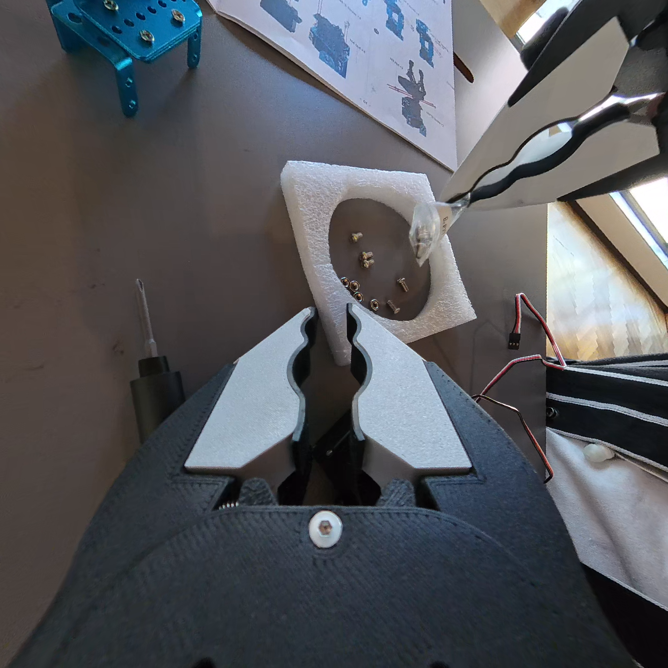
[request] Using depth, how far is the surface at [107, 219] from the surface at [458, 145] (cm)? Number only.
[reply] 29.4
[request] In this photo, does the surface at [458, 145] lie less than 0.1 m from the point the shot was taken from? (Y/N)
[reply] N
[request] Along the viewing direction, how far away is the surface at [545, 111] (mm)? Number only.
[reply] 139
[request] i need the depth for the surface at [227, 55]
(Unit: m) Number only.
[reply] 0.163
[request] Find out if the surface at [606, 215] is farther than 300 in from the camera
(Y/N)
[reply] N
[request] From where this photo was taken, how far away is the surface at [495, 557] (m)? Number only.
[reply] 0.046
